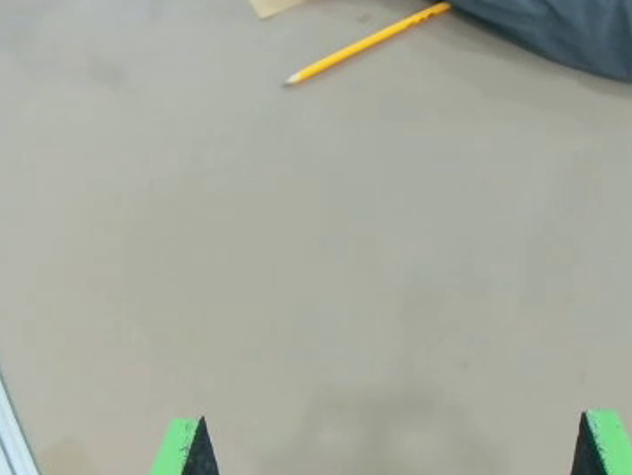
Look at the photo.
From where the picture was taken, point x=491, y=297 is about 45.6 centimetres away.
In this photo, of point x=131, y=94 and point x=451, y=278, the more distant one is point x=131, y=94.
The camera sees point x=345, y=180 at a depth of 49.6 centimetres.
Measured point to point, point x=131, y=94 and point x=451, y=278 are 31.3 centimetres apart.
